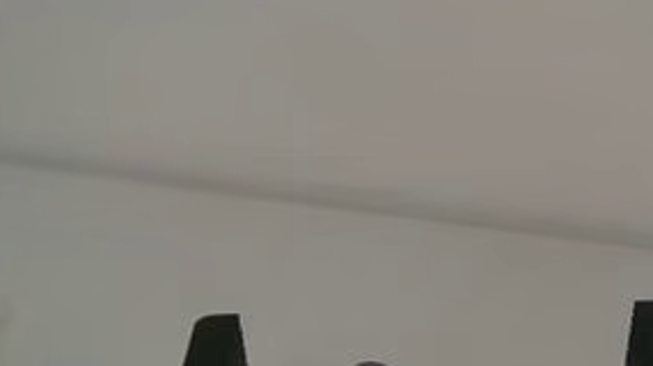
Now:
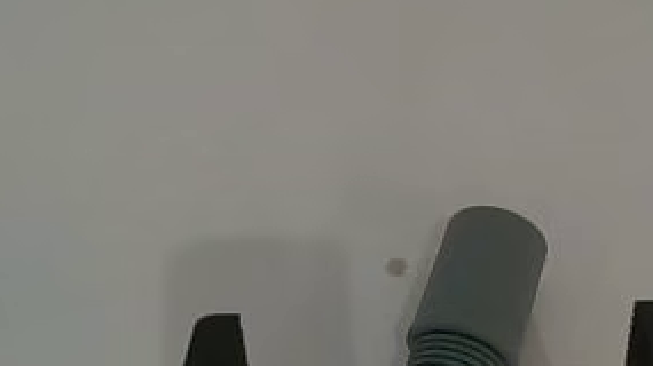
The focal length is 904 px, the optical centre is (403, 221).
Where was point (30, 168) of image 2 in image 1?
[65, 348]
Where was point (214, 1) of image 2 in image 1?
[208, 259]
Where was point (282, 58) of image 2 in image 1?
[251, 295]
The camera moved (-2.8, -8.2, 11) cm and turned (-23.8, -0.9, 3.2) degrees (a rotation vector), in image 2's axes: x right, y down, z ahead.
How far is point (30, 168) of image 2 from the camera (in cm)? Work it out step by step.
In image 1: (65, 348)
Lens distortion: small
With the camera's turn undone = (65, 348) rotated by (23.8, 0.9, -3.2) degrees = (70, -15)
Disparity in y = -15 - 168 = -183 px
Pixels from centre = -15 - 221 = -236 px
Depth = (focal length × move down - pixels from centre × move ahead) / disparity = (904 × (-8.2) - (-236) × 11) / (-183) = (-7412.8 - (-2596)) / (-183) = -4816.8 / (-183) = 26.3 cm
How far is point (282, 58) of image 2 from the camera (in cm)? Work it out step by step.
In image 1: (251, 295)
Lens distortion: small
With the camera's turn undone = (251, 295) rotated by (23.8, 0.9, -3.2) degrees = (252, -83)
Disparity in y = -83 - 58 = -141 px
Pixels from centre = -83 - 221 = -304 px
Depth = (focal length × move down - pixels from centre × move ahead) / disparity = (904 × (-8.2) - (-304) × 11) / (-141) = (-7412.8 - (-3344)) / (-141) = -4068.8 / (-141) = 28.9 cm
